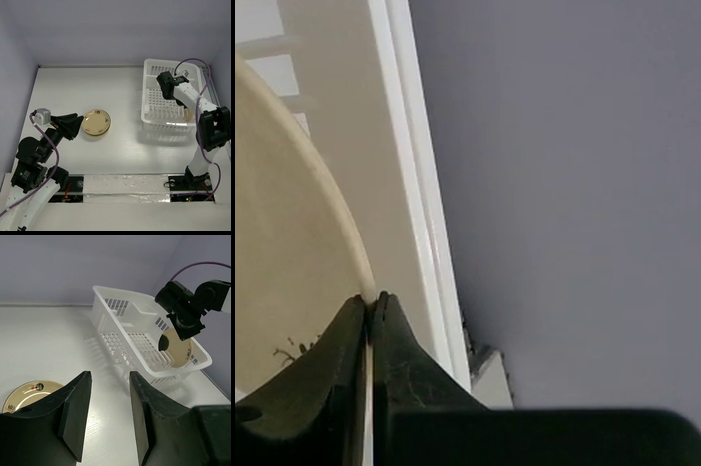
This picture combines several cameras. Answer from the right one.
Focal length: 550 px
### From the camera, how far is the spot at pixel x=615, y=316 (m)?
0.484 m

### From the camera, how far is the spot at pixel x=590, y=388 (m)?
0.546 m

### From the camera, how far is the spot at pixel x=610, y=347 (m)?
0.505 m

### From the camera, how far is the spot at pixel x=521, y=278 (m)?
0.511 m

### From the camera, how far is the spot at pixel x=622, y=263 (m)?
0.451 m

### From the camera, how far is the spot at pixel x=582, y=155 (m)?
0.417 m

